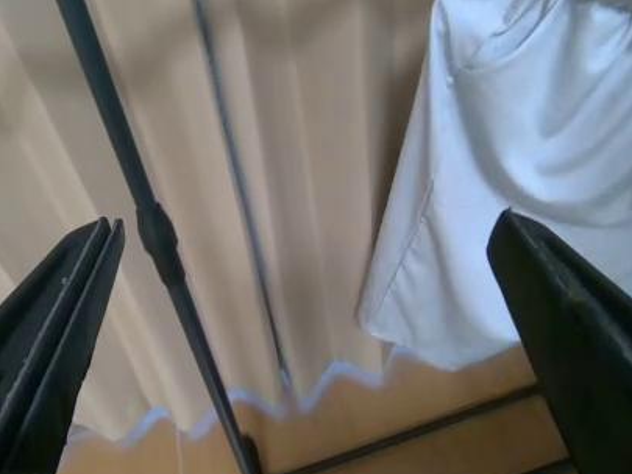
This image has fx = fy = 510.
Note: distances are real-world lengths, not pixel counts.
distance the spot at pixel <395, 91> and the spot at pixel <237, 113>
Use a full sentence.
Measured in 3D, the distance from the spot at pixel <395, 91> to the spot at pixel <237, 113> is 8.8 inches.

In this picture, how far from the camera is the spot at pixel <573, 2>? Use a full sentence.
In camera coordinates, the spot at pixel <573, 2> has a depth of 17.8 inches.

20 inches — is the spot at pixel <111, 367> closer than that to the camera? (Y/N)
N

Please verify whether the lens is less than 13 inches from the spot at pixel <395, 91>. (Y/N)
N

